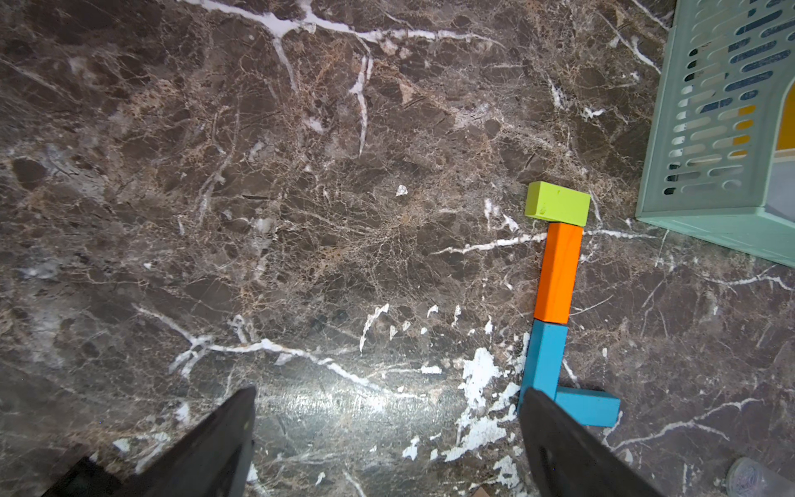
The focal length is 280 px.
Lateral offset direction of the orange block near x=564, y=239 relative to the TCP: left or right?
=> Right.
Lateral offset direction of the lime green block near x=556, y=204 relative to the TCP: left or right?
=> Right.
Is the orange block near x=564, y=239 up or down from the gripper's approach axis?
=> Down.
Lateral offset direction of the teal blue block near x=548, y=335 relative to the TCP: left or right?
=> Right.
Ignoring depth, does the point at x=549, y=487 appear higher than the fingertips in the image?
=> No.
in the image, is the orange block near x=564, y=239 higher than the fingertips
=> Yes.
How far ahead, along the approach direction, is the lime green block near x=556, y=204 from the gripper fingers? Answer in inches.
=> Roughly 7.4 inches.
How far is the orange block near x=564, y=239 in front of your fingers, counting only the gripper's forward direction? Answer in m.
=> Roughly 0.178 metres.
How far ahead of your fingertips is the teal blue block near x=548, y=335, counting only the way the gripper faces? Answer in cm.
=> Roughly 14.0 centimetres.
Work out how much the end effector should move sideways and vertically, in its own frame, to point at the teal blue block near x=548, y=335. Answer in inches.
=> Right: 6.0 inches; down: 4.0 inches.
